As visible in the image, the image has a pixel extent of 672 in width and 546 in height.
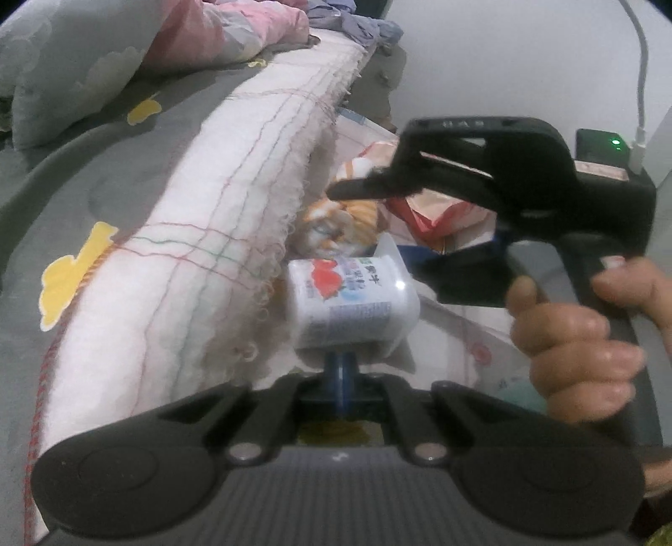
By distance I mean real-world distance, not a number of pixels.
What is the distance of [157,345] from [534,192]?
7.09 inches

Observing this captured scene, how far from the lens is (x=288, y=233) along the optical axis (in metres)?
0.189

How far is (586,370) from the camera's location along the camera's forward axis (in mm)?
79

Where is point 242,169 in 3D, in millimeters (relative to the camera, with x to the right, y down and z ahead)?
(-61, -73, 179)

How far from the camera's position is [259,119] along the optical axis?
0.229 m

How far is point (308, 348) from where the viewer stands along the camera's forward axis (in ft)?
0.601

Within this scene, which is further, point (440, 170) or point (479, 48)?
point (479, 48)

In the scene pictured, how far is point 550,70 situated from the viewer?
3.720 ft

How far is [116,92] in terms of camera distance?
226mm

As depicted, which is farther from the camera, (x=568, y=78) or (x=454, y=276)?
(x=568, y=78)

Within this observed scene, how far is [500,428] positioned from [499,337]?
8.39 inches

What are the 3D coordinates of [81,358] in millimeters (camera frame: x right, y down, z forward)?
(-102, 29, 90)

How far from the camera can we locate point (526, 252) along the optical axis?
0.421 feet

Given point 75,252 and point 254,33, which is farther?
point 254,33

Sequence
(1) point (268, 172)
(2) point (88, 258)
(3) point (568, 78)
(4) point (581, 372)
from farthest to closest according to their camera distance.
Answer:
(3) point (568, 78)
(1) point (268, 172)
(2) point (88, 258)
(4) point (581, 372)

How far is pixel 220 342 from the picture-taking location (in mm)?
135

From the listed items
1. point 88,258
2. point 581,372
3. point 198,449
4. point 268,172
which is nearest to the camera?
point 198,449

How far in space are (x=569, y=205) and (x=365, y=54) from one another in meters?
1.034

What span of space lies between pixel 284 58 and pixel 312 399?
1.984ft

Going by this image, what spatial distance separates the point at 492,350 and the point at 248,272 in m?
0.203

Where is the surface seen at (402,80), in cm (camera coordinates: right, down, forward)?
(34.6, -114.5, 145.5)

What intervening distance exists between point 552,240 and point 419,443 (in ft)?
0.390

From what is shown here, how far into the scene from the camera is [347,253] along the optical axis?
0.685 ft
